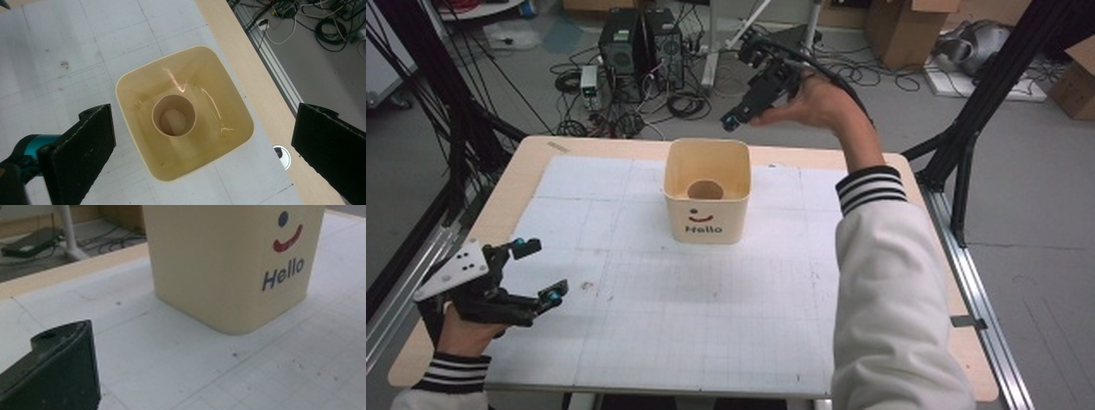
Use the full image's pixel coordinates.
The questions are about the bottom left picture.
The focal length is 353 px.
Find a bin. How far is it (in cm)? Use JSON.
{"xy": [211, 244], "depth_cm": 31.7}
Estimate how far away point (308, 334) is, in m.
0.368
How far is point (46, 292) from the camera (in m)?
0.417
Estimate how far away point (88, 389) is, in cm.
8.3
